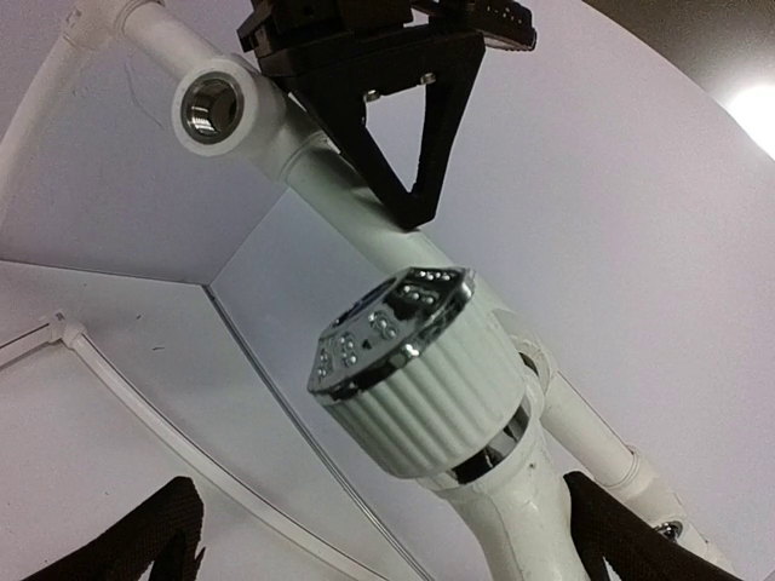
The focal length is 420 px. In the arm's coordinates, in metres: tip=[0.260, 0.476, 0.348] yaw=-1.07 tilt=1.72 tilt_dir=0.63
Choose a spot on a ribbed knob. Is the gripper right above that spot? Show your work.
Ribbed knob: at (418, 372)
Where the gripper would land: below the picture
Offset right in the picture: about -0.029 m
Offset up in the picture: about -0.022 m (measured parallel to the ground, though from here the point appears above the landing spot)
Picture right, in the arm's axes = (cos(yaw), sin(yaw)) = (cos(-1.07), sin(-1.07)) = (0.480, -0.877)
Picture up, in the arm's axes = (-sin(yaw), cos(yaw)) = (0.877, 0.480)
Move = offset right * picture right + offset up * picture up = -0.029 * (0.480, -0.877) + (-0.022) * (0.877, 0.480) = (-0.033, 0.015) m
Target = tip + move = (0.260, 0.476) + (-0.033, 0.015) = (0.227, 0.491) m
Length of the move = sqrt((-0.033)^2 + 0.015^2) = 0.036 m
Lined up (within 0.02 m)? 0.036 >= 0.02, so no
